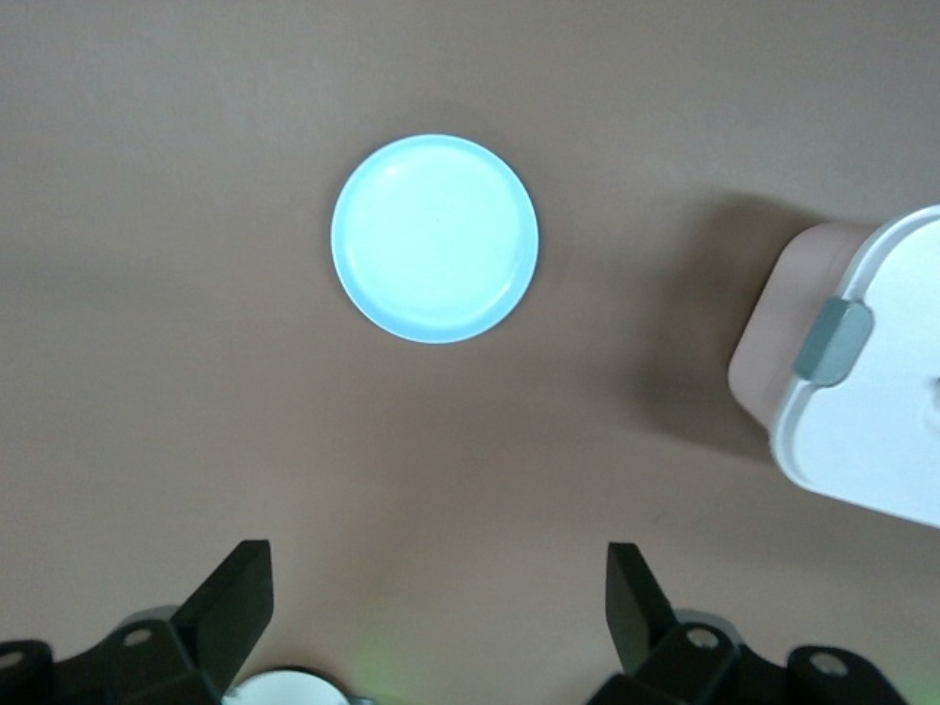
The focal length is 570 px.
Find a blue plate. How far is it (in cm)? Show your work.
Position in the image: (435, 228)
Opposite edges: (434, 135), (434, 342)
Size in the image = 342 - 135 = 207 px
Physical size ≈ 18.5 cm
Depth = focal length × physical size / size in the image = 570 × 18.5 / 207 = 50.9 cm
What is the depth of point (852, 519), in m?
0.654
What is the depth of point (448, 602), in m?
0.660
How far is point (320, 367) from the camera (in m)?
0.562
